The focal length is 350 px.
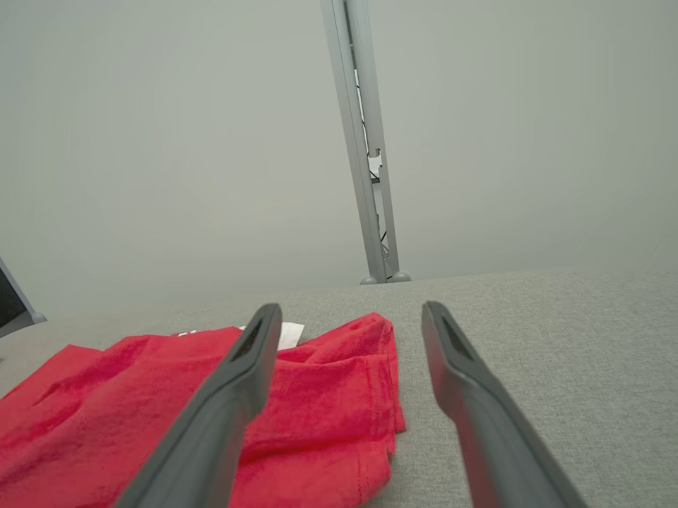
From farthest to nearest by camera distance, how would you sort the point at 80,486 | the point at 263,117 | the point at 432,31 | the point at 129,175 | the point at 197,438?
1. the point at 129,175
2. the point at 263,117
3. the point at 432,31
4. the point at 80,486
5. the point at 197,438

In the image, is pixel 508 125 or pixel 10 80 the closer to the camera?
pixel 508 125

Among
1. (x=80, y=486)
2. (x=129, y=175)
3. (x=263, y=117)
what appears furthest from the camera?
(x=129, y=175)

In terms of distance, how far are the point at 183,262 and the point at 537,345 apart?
720 millimetres

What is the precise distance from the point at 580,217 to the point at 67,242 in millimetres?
1084

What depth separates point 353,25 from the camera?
55.5cm

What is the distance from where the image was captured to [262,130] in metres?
0.640

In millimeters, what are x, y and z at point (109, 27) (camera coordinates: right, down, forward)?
(-400, -395, 599)

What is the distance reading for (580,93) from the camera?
0.533 m

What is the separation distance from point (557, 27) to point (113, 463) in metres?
0.717

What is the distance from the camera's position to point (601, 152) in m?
0.562

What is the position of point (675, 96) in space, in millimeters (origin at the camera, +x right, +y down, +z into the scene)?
(516, -243, 505)

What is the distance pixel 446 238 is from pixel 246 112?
441mm

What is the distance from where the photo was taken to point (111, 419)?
22.0cm

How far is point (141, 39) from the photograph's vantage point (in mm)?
602

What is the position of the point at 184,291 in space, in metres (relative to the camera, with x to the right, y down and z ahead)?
(-0.360, 0.089, 0.821)

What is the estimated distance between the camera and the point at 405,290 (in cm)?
41.7

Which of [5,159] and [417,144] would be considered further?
[5,159]

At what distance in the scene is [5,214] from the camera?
2.640 ft

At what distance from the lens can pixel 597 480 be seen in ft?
0.581

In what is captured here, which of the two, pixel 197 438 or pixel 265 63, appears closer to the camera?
pixel 197 438

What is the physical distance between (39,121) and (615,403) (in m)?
0.982

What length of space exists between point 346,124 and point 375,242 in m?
0.230
